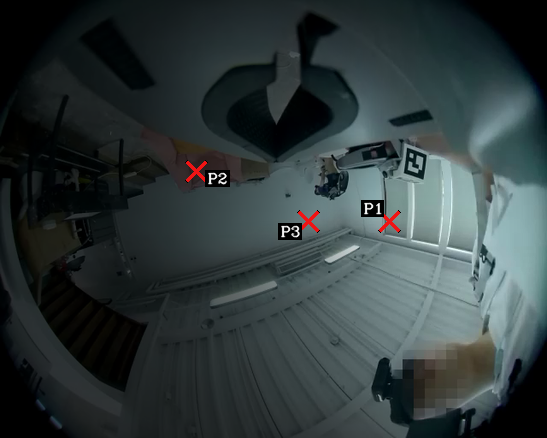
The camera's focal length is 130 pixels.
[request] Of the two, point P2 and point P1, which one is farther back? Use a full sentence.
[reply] Comparing how far point P2 and point P1 are from the camera, the farther is point P1.
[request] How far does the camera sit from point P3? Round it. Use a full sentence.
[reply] Point P3 has a depth from the camera of 3.9 metres.
